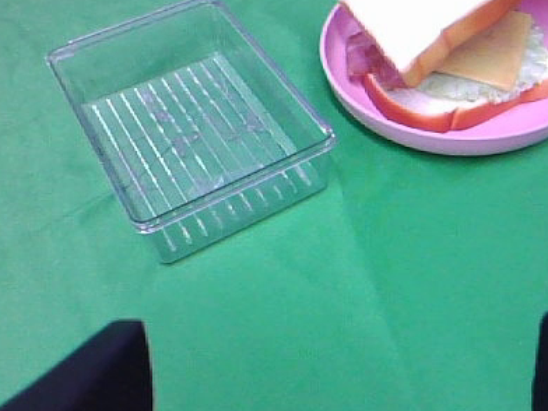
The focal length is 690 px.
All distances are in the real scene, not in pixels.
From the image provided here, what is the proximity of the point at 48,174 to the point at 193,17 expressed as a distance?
0.160m

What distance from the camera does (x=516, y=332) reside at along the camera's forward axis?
1.254 feet

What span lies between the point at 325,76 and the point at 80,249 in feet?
0.728

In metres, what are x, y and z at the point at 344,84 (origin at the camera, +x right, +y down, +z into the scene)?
(0.053, -0.090, 0.510)

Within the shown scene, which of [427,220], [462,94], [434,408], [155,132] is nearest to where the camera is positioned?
[434,408]

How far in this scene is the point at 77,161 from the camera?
50.6 cm

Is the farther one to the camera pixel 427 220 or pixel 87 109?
pixel 87 109

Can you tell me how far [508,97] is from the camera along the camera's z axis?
18.54 inches

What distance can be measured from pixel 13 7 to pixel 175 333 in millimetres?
380

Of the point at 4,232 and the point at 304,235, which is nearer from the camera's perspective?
the point at 304,235

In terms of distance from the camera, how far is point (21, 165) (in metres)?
0.510

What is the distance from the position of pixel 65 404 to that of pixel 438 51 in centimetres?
39.8

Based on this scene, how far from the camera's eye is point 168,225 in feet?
1.359

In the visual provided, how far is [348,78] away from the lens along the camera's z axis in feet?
1.688

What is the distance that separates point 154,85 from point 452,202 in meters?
0.252

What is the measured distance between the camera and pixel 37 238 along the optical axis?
466 mm

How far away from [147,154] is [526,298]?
27.6cm

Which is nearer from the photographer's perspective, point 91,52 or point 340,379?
point 340,379

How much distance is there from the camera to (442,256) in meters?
0.419

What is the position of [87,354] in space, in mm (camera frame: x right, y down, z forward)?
(-27, 22, 105)

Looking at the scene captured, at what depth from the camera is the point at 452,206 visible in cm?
44.2

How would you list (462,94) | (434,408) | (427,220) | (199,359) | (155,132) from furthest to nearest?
(155,132), (462,94), (427,220), (199,359), (434,408)

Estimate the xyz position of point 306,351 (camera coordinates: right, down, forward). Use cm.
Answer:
(1.9, 8.2, 39.1)
